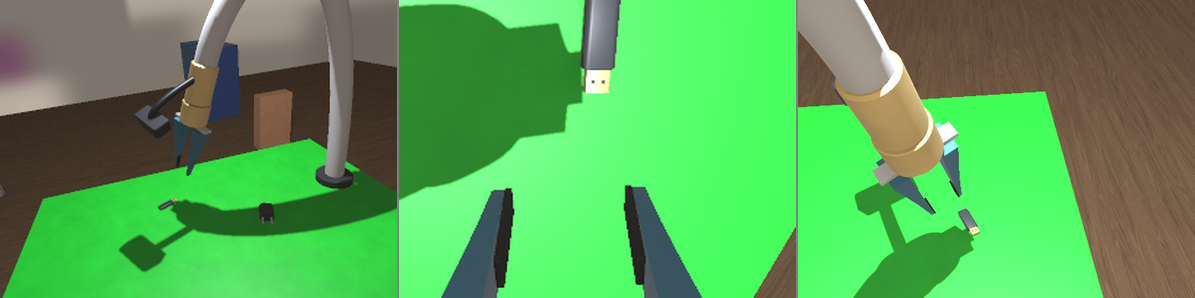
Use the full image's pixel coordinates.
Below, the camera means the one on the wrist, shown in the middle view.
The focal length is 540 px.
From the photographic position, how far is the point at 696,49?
0.28 metres

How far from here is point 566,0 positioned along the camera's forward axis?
249 millimetres

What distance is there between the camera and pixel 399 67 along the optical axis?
236 mm

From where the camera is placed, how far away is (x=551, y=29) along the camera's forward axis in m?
0.25

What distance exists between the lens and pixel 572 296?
12.08 inches

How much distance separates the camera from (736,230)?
0.33 metres

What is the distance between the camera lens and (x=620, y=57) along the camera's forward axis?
10.51 inches

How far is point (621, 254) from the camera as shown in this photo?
30.8cm

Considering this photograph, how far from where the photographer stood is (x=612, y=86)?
0.889 ft
